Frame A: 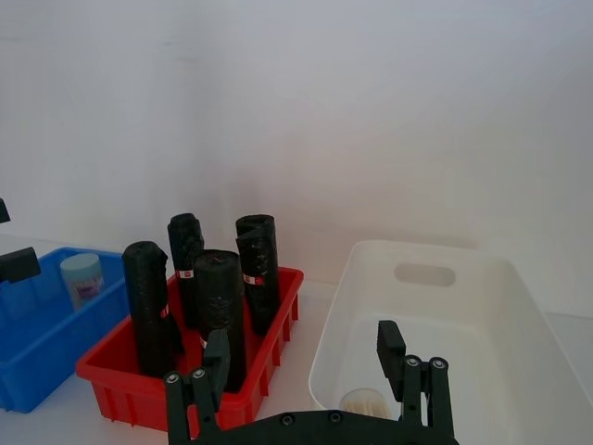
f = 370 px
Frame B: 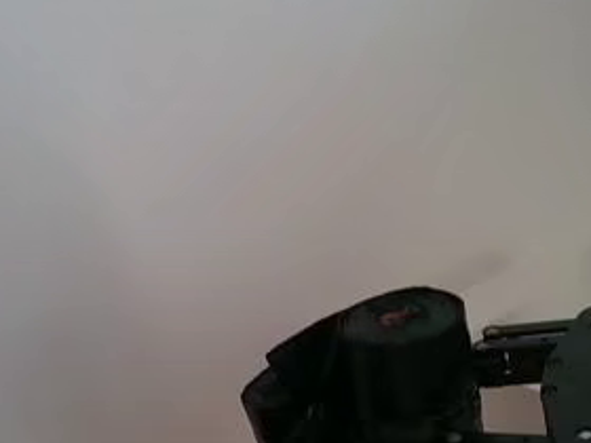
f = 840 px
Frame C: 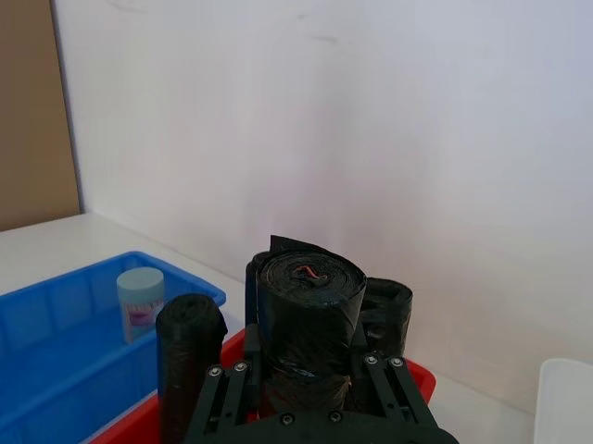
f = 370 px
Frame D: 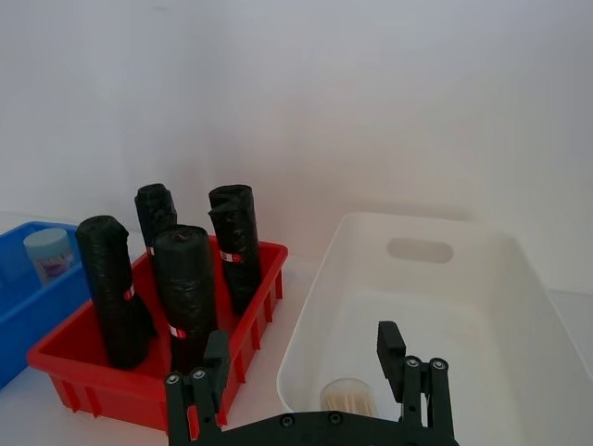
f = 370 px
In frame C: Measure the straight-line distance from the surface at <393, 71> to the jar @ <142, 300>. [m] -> The distance of the surface at <393, 71> from the jar @ <142, 300> is about 0.354 m.
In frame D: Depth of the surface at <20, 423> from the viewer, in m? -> The surface at <20, 423> appears at a camera distance of 0.332 m.
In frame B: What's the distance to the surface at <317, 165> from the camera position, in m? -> The camera depth at the surface at <317, 165> is 0.576 m.
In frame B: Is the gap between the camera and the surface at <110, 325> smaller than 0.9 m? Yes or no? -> yes
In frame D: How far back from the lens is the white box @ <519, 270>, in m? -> The white box @ <519, 270> is at a depth of 0.361 m.
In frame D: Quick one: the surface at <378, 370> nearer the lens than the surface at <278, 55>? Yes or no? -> yes
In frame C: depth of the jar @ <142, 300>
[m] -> The camera is separated from the jar @ <142, 300> by 0.393 m.
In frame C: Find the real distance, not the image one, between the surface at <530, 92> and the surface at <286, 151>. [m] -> The estimated distance from the surface at <286, 151> to the surface at <530, 92> is 0.262 m.
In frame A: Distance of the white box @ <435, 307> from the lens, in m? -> Measured from the camera, the white box @ <435, 307> is 0.500 m away.
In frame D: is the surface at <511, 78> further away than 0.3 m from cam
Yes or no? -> yes
